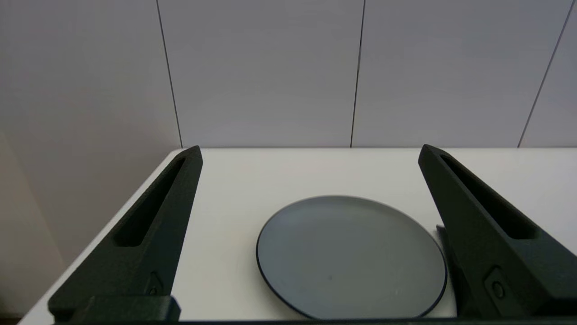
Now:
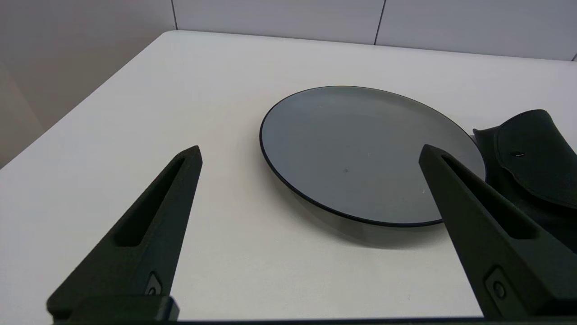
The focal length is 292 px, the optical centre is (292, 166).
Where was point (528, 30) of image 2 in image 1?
[475, 127]
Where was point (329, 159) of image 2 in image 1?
[315, 266]
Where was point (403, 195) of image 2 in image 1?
[379, 296]
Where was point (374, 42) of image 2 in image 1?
[350, 145]
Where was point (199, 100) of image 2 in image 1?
[204, 216]
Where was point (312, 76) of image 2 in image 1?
[298, 183]
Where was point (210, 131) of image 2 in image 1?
[214, 245]
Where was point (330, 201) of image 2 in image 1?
[317, 307]
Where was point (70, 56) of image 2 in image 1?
[89, 173]
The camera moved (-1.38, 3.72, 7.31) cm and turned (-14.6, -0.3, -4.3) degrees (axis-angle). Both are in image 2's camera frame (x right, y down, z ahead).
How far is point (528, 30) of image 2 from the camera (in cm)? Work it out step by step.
Match in image 1: (475, 127)
Lens distortion: small
Without the rotation = (475, 127) rotated by (14.6, 0.3, 4.3) degrees = (494, 62)
Disparity in x = 494 − 528 = -34 px
Pixels from centre = 494 − 292 = 202 px
Depth = (focal length × move right − pixels from centre × move ahead) ÷ disparity = (292 × (-1.38) − 202 × 7.31) ÷ (-34) = (-402.96 − 1476.62) ÷ (-34) = -1879.58 ÷ (-34) = 55.3 cm
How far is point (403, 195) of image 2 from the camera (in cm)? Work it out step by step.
Match in image 1: (379, 296)
Lens distortion: small
Without the rotation = (379, 296) rotated by (14.6, 0.3, 4.3) degrees = (367, 220)
Disparity in x = 367 − 403 = -36 px
Pixels from centre = 367 − 292 = 75 px
Depth = (focal length × move right − pixels from centre × move ahead) ÷ disparity = (292 × (-1.38) − 75 × 7.31) ÷ (-36) = (-402.96 − 548.25) ÷ (-36) = -951.21 ÷ (-36) = 26.4 cm
